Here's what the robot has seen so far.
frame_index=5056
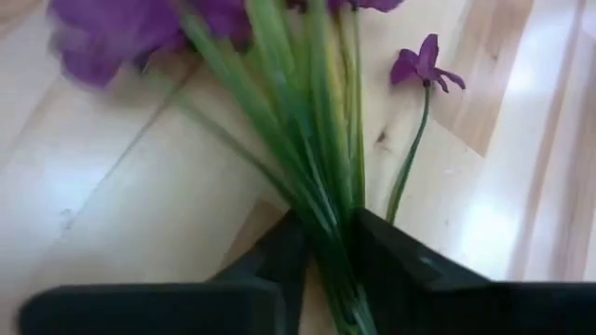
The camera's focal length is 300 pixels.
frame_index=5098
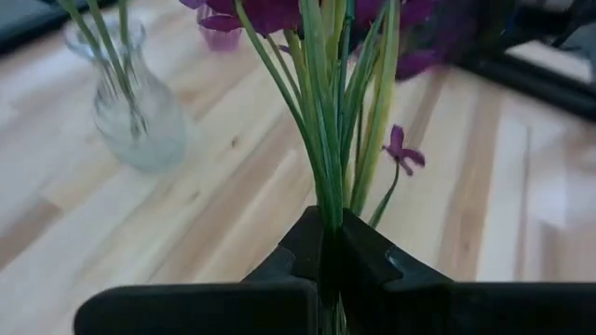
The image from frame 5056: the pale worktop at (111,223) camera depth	8.3 centimeters
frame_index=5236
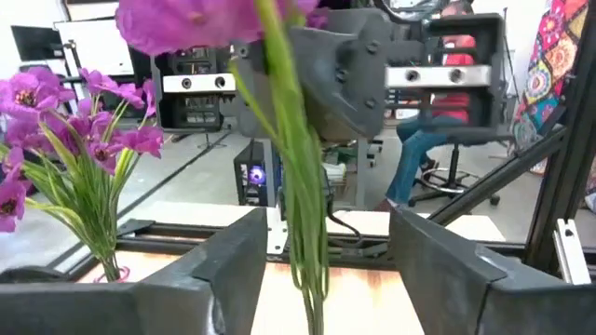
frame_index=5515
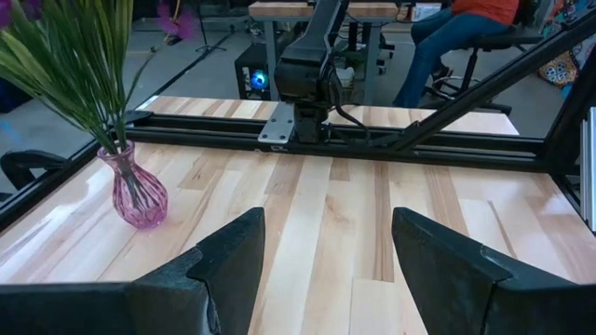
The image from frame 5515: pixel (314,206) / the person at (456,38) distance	199.2 centimeters
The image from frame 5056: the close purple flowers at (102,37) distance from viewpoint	8.1 centimeters
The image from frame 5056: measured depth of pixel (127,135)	8.7 centimeters
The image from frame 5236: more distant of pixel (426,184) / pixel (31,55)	Pixel (31,55)
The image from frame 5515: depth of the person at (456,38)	190.0 centimeters
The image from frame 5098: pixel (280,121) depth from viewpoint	36.4 centimeters
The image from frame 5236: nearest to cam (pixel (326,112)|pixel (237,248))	Pixel (237,248)
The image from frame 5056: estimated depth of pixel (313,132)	10.1 centimeters
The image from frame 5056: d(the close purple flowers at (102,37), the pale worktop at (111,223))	5.1 centimeters
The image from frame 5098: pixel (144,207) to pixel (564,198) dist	46.4 centimeters
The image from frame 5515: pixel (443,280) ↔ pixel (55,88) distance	29.8 centimeters
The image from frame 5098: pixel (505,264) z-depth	29.4 centimeters
